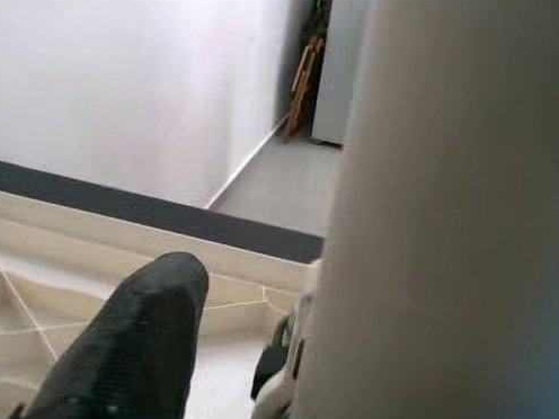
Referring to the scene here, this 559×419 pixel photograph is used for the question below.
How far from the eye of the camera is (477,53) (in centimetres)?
4.4

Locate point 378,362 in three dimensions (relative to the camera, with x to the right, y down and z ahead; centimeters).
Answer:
(1.3, 2.0, 6.0)

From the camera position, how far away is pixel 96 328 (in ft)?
0.252

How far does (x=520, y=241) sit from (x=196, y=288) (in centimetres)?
6.1

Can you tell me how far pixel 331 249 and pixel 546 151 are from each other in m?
0.033

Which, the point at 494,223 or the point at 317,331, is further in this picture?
the point at 317,331

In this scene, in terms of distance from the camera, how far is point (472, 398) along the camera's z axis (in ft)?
0.186

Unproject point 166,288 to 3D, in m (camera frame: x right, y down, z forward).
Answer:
(-0.020, 0.014, 0.081)

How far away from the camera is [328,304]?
6.8cm

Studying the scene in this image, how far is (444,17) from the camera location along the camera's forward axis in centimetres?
4.6

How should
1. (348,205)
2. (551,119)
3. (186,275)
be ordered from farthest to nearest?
(186,275)
(348,205)
(551,119)

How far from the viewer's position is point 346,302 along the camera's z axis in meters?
0.065

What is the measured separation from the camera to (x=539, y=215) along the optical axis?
0.047m

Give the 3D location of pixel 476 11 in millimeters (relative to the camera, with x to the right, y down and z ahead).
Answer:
(19, -19, 43)

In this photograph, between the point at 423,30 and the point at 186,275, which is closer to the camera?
the point at 423,30

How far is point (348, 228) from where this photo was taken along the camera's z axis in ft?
0.215

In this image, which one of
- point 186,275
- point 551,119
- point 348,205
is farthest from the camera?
point 186,275

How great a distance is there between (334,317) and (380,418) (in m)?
0.015

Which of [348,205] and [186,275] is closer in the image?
[348,205]

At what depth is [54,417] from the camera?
68 millimetres
